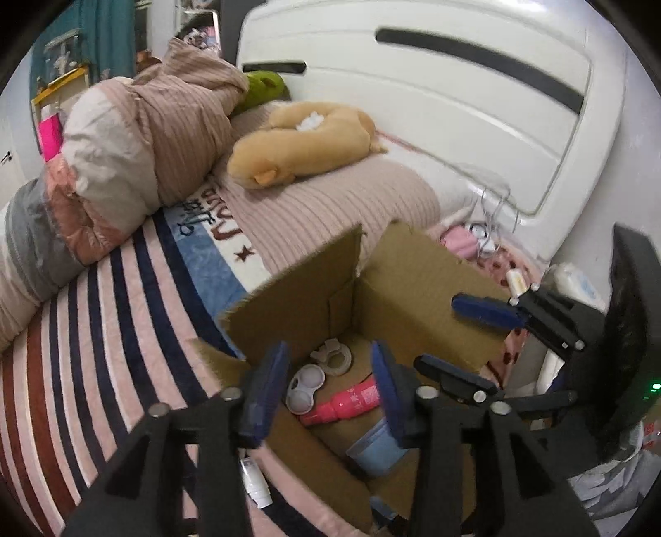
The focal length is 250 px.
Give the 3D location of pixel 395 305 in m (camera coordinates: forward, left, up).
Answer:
(0.227, -0.061, -0.024)

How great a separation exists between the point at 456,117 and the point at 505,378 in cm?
52.3

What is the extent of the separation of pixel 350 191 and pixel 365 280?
188 millimetres

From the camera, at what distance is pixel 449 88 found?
0.394 m

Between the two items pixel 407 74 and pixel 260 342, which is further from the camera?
pixel 407 74

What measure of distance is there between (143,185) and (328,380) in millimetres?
481

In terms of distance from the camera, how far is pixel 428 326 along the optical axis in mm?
209

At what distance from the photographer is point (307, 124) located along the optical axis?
1.539ft

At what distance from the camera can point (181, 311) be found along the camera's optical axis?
0.338 metres

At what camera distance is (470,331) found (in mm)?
188

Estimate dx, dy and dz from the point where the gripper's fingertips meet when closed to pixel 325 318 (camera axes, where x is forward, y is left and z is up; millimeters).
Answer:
(128, 4, -5)

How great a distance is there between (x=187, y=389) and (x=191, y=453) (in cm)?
8.5

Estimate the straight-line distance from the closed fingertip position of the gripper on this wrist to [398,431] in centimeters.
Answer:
6.5

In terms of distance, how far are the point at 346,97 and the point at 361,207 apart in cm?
49.7

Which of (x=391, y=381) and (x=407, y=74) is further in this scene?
(x=407, y=74)

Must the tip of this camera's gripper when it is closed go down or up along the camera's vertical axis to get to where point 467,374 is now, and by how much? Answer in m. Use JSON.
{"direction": "down", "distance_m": 0.021}

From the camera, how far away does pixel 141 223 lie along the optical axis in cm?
45.6

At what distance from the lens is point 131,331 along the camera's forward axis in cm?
30.4

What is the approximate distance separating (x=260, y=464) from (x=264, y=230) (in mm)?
335

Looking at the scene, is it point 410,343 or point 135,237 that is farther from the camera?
point 135,237

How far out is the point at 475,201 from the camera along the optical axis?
0.440m

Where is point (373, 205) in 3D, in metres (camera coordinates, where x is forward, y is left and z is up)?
(0.355, -0.064, 0.107)

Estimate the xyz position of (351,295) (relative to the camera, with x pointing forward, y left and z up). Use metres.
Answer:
(0.268, -0.023, -0.017)

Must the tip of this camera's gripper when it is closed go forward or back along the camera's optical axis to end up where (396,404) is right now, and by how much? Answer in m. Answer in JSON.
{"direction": "back", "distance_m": 0.050}

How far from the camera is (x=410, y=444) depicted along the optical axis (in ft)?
0.226

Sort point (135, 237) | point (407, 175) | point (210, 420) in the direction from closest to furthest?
point (210, 420) < point (407, 175) < point (135, 237)

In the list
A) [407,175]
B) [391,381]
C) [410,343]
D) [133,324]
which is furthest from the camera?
[407,175]
